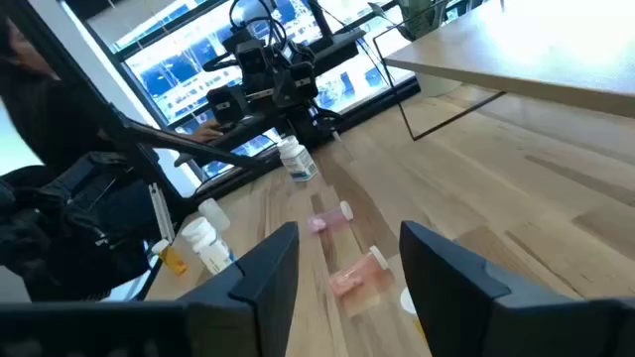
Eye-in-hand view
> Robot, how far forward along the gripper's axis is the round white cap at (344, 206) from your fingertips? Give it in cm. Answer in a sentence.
The approach-axis offset between the TCP and the round white cap at (344, 206) is 30.2 centimeters.
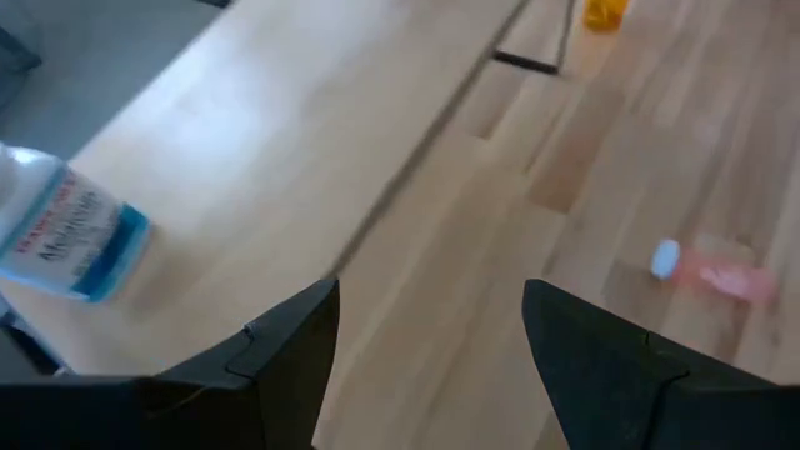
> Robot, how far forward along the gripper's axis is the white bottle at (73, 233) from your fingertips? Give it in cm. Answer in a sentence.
The approach-axis offset between the TCP and the white bottle at (73, 233) is 5.8 centimeters.
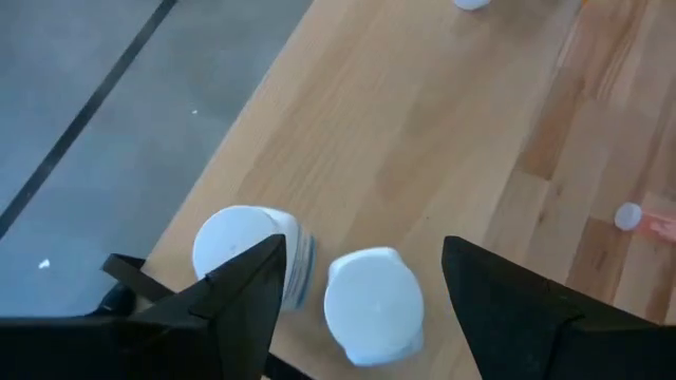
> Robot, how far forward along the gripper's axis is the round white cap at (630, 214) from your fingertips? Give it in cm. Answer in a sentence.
The approach-axis offset between the TCP and the round white cap at (630, 214) is 22.4 centimeters.
